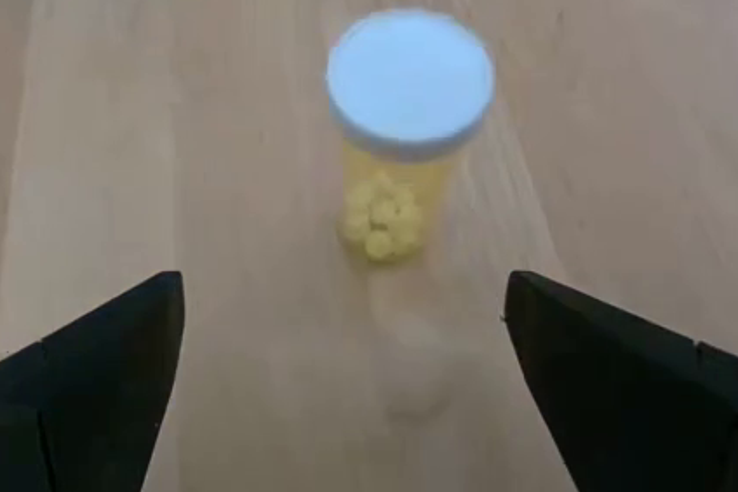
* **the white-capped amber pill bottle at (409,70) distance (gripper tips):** 4 cm.
